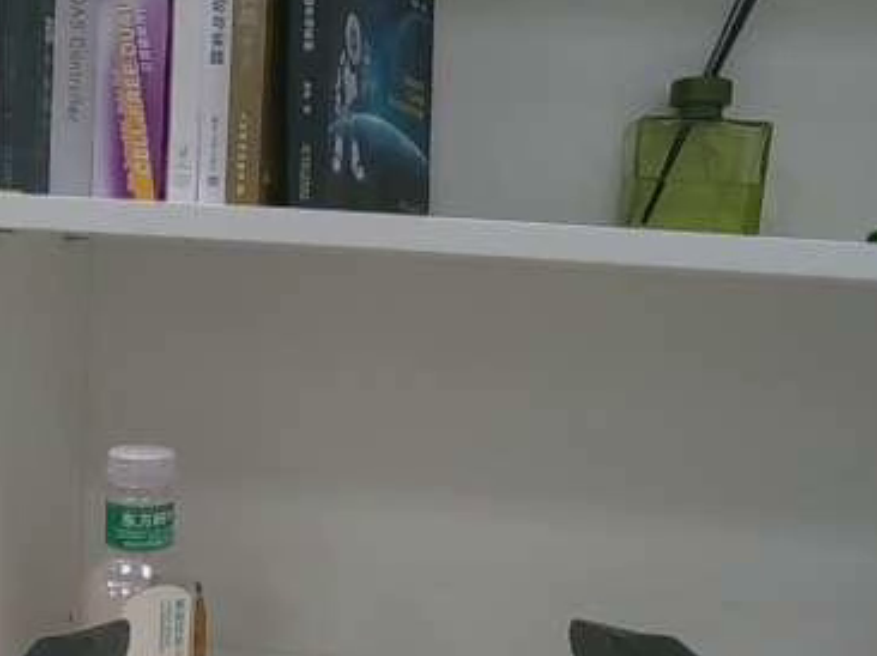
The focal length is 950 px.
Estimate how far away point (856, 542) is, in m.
0.70
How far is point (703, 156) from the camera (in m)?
0.63
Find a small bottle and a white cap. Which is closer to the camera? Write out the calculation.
Small bottle: at (712, 187), depth: about 63.0 cm
White cap: at (137, 468), depth: about 51.8 cm
Depths: 51.8 < 63.0
Answer: white cap
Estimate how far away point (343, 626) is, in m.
0.74
